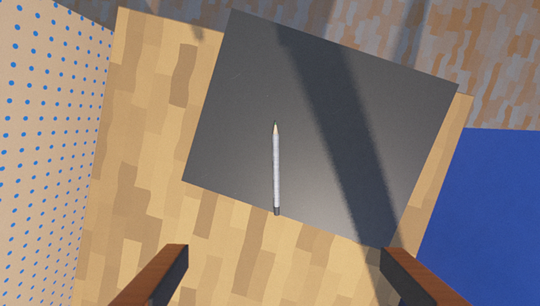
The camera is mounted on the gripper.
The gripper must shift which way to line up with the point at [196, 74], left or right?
left
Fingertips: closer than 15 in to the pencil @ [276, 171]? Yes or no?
yes
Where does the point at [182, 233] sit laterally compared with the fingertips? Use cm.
left 14.7 cm
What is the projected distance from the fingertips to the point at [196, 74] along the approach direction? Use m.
0.275 m
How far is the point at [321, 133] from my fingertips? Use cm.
27.7 cm
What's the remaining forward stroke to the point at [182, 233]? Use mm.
285 mm
